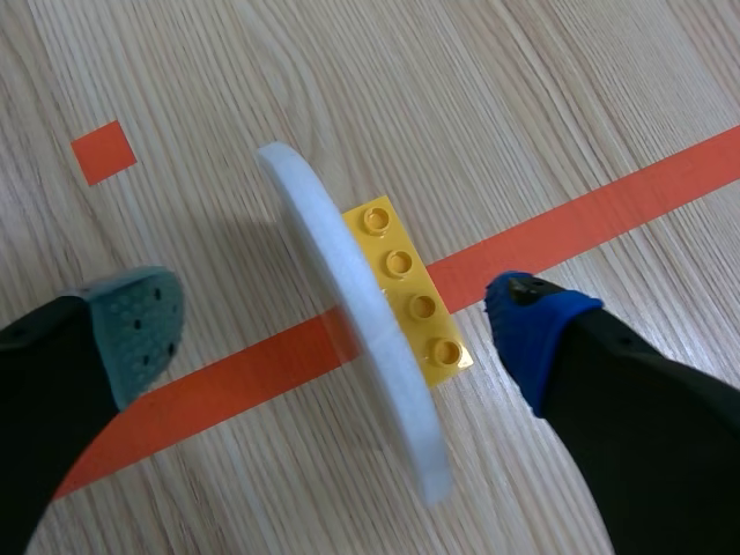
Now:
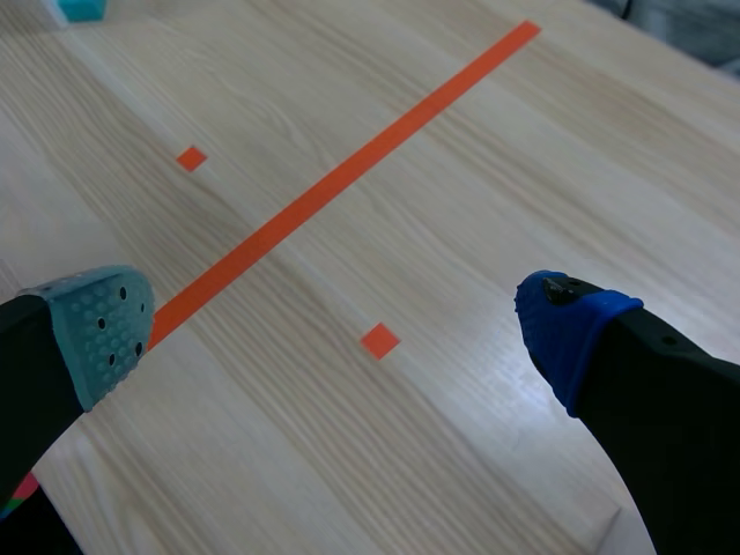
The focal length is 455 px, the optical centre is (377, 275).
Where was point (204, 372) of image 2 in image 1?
out of view
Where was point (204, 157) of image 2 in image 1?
[127, 159]
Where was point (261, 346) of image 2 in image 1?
out of view
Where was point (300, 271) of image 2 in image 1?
[228, 507]
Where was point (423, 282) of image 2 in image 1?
out of view
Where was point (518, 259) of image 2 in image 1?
out of view
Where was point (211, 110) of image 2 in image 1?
[178, 47]
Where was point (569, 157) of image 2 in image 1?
out of view
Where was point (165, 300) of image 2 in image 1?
out of view
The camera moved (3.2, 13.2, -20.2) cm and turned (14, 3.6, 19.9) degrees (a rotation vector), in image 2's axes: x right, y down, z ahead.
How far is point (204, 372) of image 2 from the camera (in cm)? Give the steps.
Same point in image 1: out of view, so can't triangulate
Depth by eye ≈ 29.9 cm
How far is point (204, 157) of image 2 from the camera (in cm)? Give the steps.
Same point in image 1: (127, 159)
Lens distortion: small
Without the rotation = (127, 159) rotated by (-14, -3.6, -19.9) degrees = (85, 367)
Disparity in y = 367 - 157 = 210 px
Pixels from centre = 367 - 275 = 92 px
Depth = (focal length · move down - pixels from centre · move ahead) / disparity = (455 · 13.2 - 92 · (-20.2)) / 210 = (6006 - (-1858.4)) / 210 = 7864.4 / 210 = 37.4 cm
